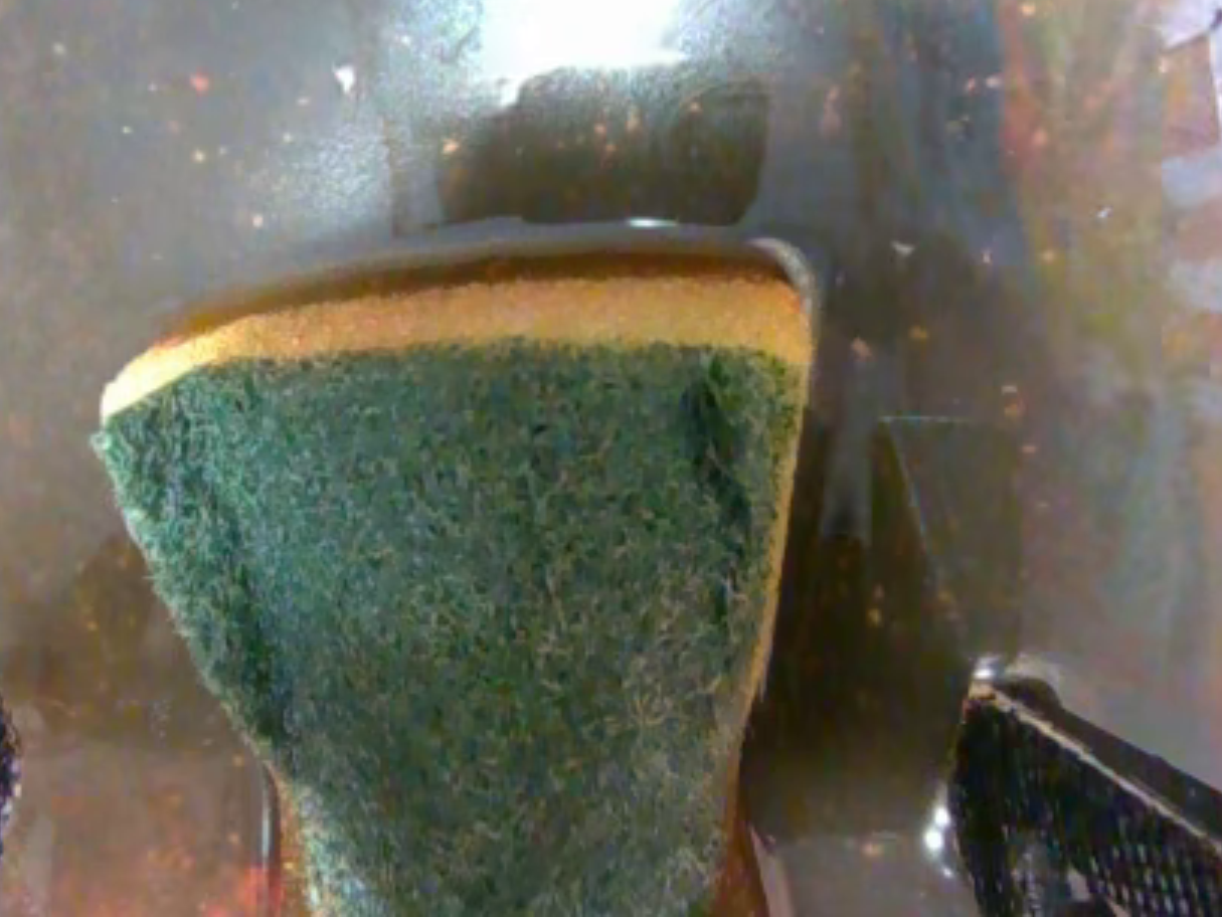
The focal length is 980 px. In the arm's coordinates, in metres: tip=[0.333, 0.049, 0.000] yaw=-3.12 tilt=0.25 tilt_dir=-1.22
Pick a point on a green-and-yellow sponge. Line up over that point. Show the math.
Green-and-yellow sponge: pixel (460, 556)
Where the gripper would land: (475, 729)
Gap right in the image ≈ 0.001 m
Gap up in the image ≈ 0.024 m
Image right, in the arm's axes = (cos(yaw), sin(yaw)) = (cos(-3.12), sin(-3.12)) = (-1.000, -0.022)
Image up, in the arm's axes = (-sin(yaw), cos(yaw)) = (0.022, -1.000)
Move = gap right * image right + gap up * image up = 0.001 * (-1.000, -0.022) + 0.024 * (0.022, -1.000) = (0.000, -0.024) m
Goal = tip + move = (0.333, 0.049) + (0.000, -0.024) = (0.333, 0.025) m
Distance to move = sqrt(0.000^2 + (-0.024)^2) = 0.024 m
Lined up before the move (within 0.02 m)? 0.024 >= 0.02, so no
